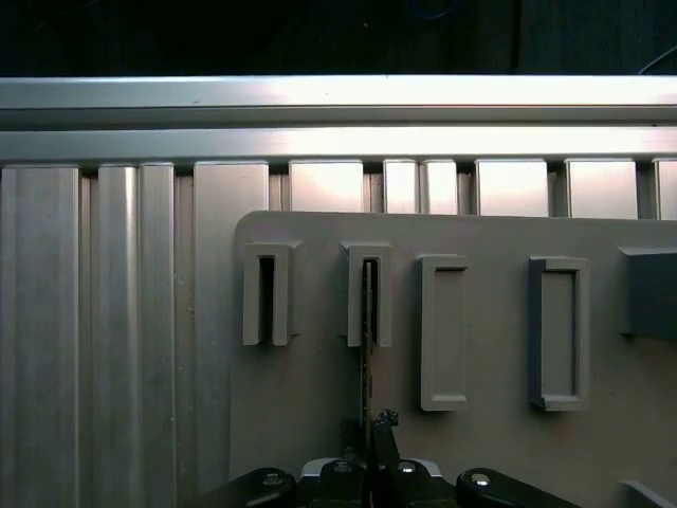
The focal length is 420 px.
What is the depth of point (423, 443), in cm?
16.8
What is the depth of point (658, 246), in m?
0.17
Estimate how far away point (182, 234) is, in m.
0.17
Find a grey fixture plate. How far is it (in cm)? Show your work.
Location: (294, 391)
Opposite edges: (452, 478), (459, 216)
Apparent size = √((459 − 452)² + (478 − 216)²) = 262 px
Physical size ≈ 10.6 cm
Depth = focal length × physical size ÷ apparent size = 420 × 10.6 ÷ 262 = 17.0 cm
